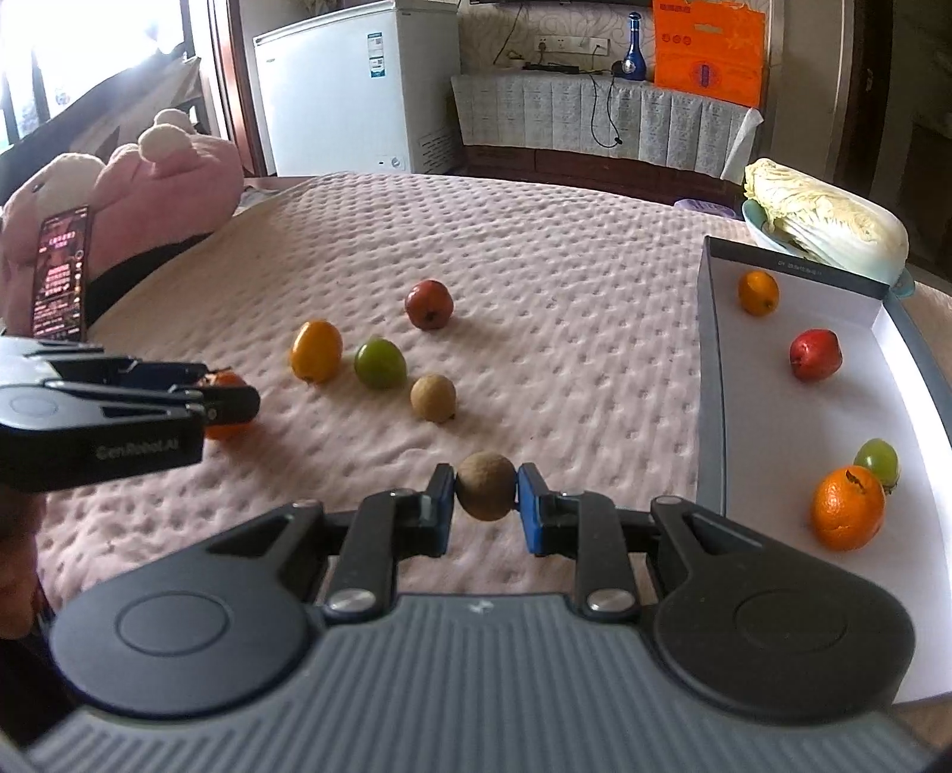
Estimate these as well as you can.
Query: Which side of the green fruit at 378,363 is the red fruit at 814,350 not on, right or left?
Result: Left.
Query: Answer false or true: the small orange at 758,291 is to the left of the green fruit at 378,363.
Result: False.
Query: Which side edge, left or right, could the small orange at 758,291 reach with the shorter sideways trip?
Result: Right.
